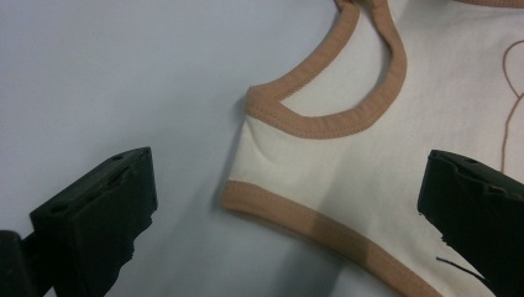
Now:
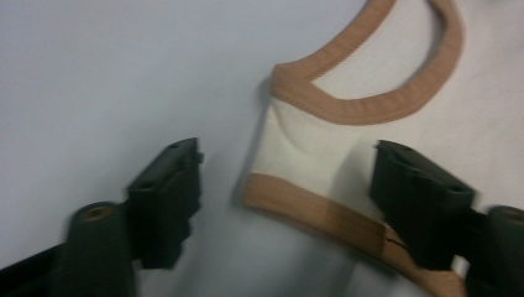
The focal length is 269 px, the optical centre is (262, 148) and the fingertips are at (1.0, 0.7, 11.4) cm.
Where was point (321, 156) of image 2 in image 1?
[288, 165]
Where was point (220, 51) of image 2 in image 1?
[200, 72]
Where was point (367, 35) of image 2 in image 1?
[328, 62]
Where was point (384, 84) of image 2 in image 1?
[342, 104]
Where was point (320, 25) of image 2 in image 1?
[289, 52]
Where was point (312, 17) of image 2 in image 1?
[281, 45]
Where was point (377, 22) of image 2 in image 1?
[337, 51]
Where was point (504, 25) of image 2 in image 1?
[437, 57]
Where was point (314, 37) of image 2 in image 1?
[283, 62]
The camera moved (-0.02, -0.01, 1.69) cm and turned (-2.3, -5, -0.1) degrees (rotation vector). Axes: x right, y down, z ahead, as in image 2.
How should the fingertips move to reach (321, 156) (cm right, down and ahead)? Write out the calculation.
Match in image 1: (288, 165)
Lens distortion: small
Corrected for the turn = (288, 165) rotated by (2.3, 5, 0.1) degrees = (312, 154)
Disparity in x = 312 - 321 = -9 px, too small to triangulate
Depth ≈ 10.7 cm
Right of the camera = (x - centre x) * depth / focal length = (321 - 262) * 10.7 / 269 = 2.3 cm
Down from the camera = (y - centre y) * depth / focal length = (156 - 148) * 10.7 / 269 = 0.3 cm
From the fingertips = (right, down, depth) - fingertips = (2.3, 0.3, 10.7) - (1.0, 0.7, 11.4) = (1.3, -0.4, -0.7) cm
Between the fingers? yes
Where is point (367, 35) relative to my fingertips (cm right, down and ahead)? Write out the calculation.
Match in image 1: (328, 62)
Lens distortion: small
Corrected for the turn = (328, 62) rotated by (2.3, 5, 0.1) degrees = (355, 48)
Disparity in y = 48 - 35 = 13 px
Pixels from centre = 48 - 148 = -100 px
Depth = (focal length * move down - pixels from centre * move ahead) / disparity = (269 * (-0.01) - (-100) * 1.69) / 13 = (-2.69 - (-169)) / 13 = 166.31 / 13 = 12.8 cm
Right of the camera = (x - centre x) * depth / focal length = (367 - 262) * 12.8 / 269 = 5.0 cm
Down from the camera = (y - centre y) * depth / focal length = (35 - 148) * 12.8 / 269 = -5.4 cm
From the fingertips = (right, down, depth) - fingertips = (5.0, -5.4, 12.8) - (1.0, 0.7, 11.4) = (4.0, -6.1, 1.4) cm
Between the fingers? no
